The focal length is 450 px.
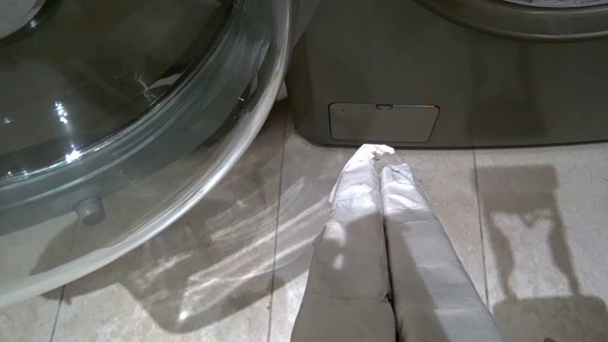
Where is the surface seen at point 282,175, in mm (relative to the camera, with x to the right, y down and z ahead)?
(-37, 8, 769)

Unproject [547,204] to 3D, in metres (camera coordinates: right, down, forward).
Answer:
(0.401, 0.054, 0.701)

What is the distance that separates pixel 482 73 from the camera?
567 mm

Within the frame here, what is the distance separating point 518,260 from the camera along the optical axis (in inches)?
26.23

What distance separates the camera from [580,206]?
27.32 inches

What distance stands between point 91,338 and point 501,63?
0.702m

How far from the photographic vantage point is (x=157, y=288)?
2.307 ft

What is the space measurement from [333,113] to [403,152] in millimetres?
165

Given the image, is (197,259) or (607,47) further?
(197,259)

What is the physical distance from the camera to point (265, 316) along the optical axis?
66.8 cm

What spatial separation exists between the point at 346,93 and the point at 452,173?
252mm

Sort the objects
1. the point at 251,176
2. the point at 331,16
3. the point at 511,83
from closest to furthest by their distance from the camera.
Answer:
the point at 331,16 → the point at 511,83 → the point at 251,176

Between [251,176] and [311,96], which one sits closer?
[311,96]

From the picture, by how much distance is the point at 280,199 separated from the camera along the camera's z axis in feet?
2.457

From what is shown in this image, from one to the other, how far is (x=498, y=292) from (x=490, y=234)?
0.304 ft

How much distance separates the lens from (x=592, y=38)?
0.488 meters

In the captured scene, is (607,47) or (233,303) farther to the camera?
(233,303)

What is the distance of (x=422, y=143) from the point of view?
732 mm

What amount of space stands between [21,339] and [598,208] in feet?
3.062

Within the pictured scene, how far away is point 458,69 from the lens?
22.06 inches

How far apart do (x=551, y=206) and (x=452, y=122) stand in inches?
8.84

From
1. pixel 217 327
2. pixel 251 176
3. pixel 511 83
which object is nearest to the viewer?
pixel 511 83

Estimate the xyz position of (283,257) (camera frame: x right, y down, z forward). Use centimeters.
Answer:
(-3.2, 13.8, 70.6)
